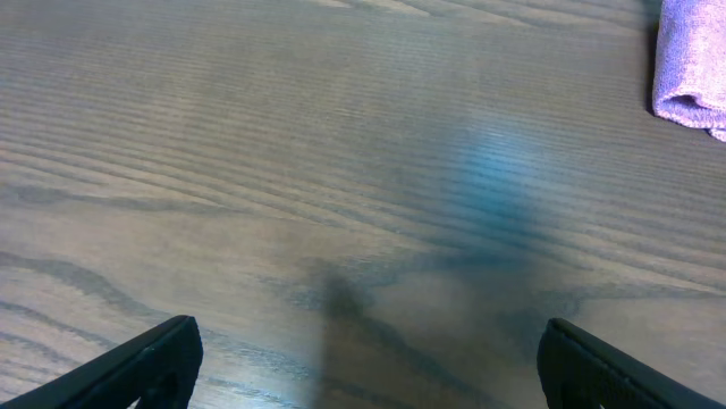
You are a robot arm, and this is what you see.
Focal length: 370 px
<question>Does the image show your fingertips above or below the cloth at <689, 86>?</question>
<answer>In the image, the fingertips are below the cloth at <689, 86>.</answer>
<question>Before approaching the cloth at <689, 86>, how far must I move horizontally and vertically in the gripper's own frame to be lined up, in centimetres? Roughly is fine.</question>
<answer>Go 19 cm to the right and 4 cm up.</answer>
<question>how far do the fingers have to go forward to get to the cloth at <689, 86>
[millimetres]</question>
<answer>Close to 149 mm.</answer>
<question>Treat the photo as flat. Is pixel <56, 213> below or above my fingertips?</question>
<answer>Pixel <56, 213> appears above the fingertips in the photo.</answer>
